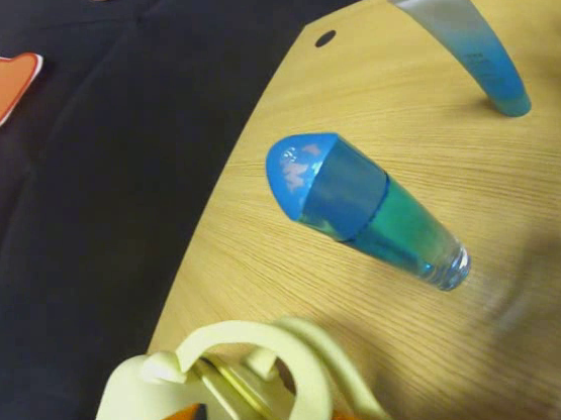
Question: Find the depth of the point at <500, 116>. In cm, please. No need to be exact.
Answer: 23

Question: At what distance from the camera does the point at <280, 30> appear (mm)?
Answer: 639

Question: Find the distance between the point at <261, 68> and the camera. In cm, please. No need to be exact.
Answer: 63

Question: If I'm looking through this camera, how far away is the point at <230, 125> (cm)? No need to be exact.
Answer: 62

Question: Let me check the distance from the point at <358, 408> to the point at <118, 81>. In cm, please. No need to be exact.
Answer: 58

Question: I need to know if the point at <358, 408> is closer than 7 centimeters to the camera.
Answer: Nope

